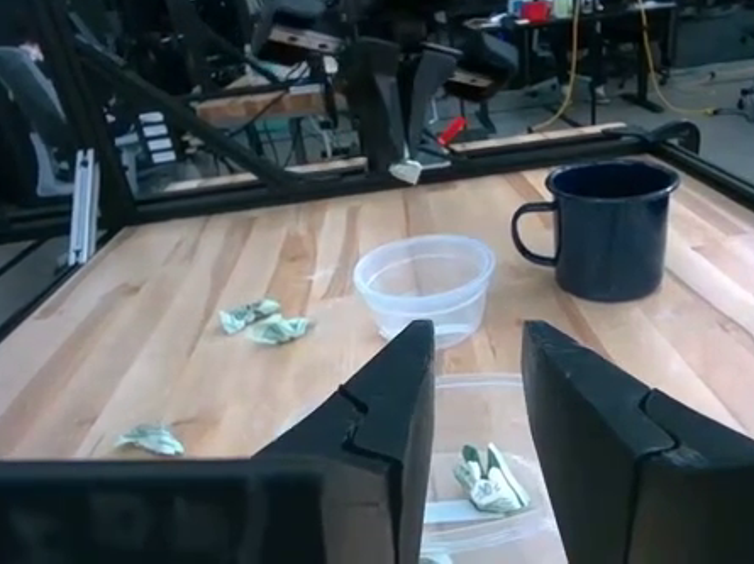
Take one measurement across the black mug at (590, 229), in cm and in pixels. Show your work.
Actual size ≈ 12.0 cm
Edge pixels: (579, 296), (602, 162)
Size in the image = √((602 - 579)² + (296 - 162)²) = 136 px
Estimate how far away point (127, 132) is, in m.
0.79
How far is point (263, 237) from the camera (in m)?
0.65
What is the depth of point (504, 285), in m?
0.48
